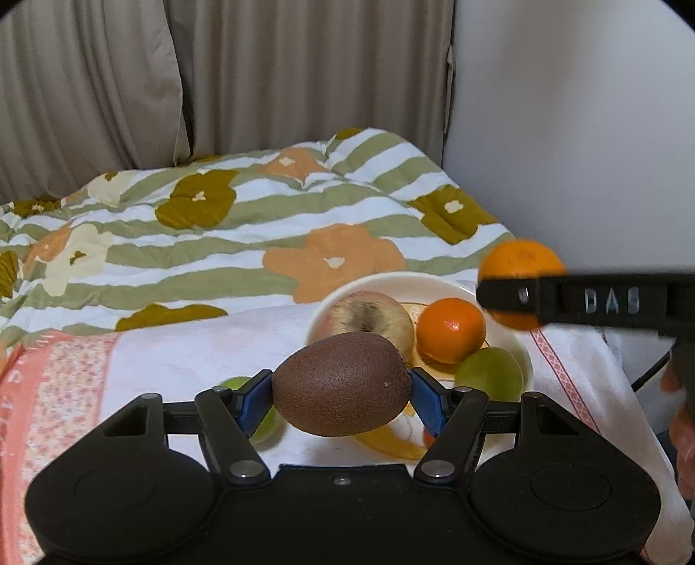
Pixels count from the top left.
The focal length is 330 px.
If pixel size alone were used to judge real size, would that method overestimate or underestimate the brown kiwi relative to the green fruit at (491,371)?
Overestimate.
Under the convention that brightness falls off with distance from the lens in a depth image, which object shows up more brightly, the brown kiwi or the green fruit at (491,371)?
The brown kiwi.
Suppose a tracker confused the two and placed the green fruit at (491,371) at the brown kiwi's location. In the image, is its error toward the left or right?
Left.
Sliding the brown kiwi away from the green fruit at (491,371)? Push it left or right, as the camera sees it?
Left.
